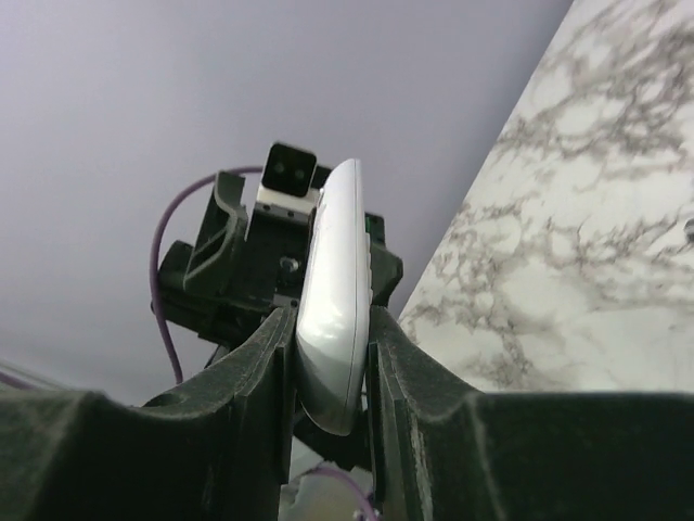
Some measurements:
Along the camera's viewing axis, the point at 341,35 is 66.9 centimeters out.
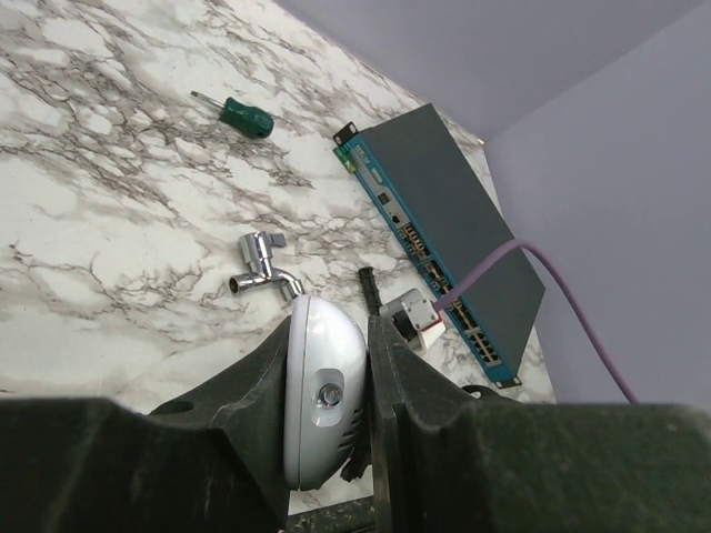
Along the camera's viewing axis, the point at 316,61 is 69.4 centimeters out.
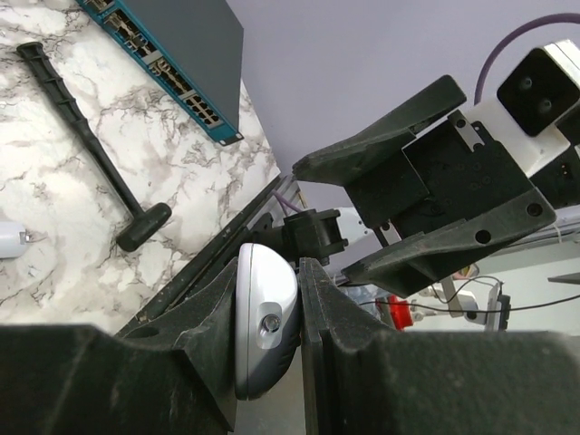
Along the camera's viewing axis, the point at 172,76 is 47.3 centimeters out.
